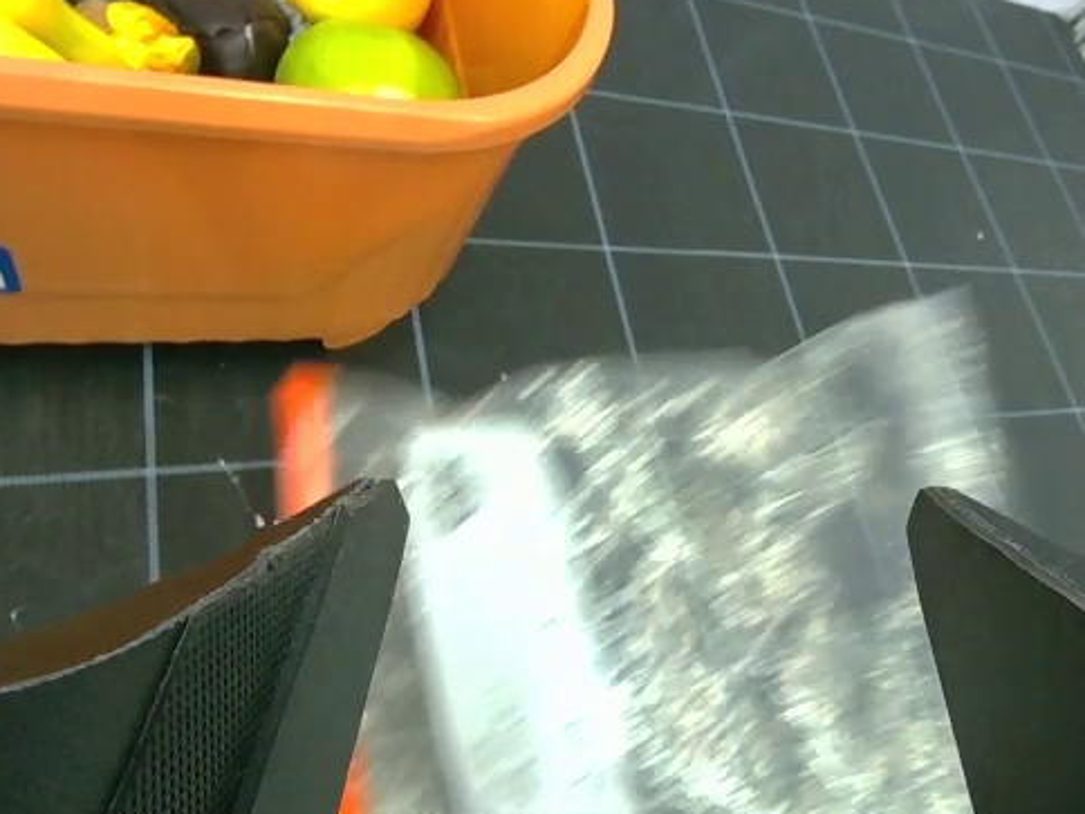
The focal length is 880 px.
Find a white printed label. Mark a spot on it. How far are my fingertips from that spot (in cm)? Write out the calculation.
Where the fingertips would meet: at (654, 512), depth ≈ 14.9 cm
White printed label: at (530, 723), depth ≈ 31.8 cm
Forward = object depth − fingertip depth = 31.8 − 14.9 = 16.9 cm
Right of the fingertips ≈ -4.9 cm
Down from the fingertips ≈ 9.7 cm
Straight-line distance = √(forward² + right² + down²) = √(16.9² + (-4.9)² + 9.7²) = 20.1 cm
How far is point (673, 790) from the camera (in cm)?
33.3
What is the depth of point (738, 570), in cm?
39.5
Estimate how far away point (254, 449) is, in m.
0.334
